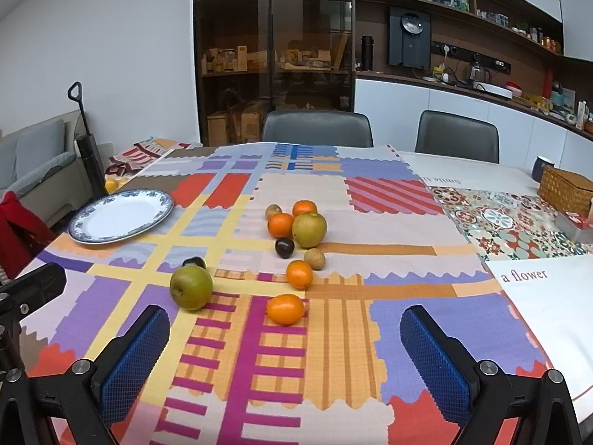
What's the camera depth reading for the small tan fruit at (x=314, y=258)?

About 343 millimeters.

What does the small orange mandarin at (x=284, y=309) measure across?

About 37 millimeters.

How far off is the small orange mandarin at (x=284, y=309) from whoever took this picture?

About 267 millimeters.

